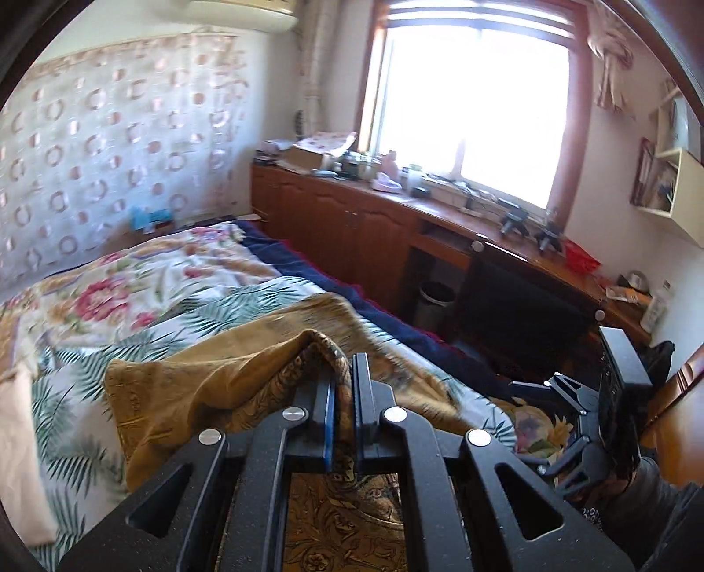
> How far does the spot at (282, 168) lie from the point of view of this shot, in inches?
About 69.0 in
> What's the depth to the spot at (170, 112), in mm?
About 1194 mm
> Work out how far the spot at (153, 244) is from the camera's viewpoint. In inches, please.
About 39.6 in
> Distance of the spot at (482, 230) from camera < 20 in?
Nope
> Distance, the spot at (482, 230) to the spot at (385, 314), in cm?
About 70.2 cm
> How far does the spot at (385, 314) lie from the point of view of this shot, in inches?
About 34.7 in
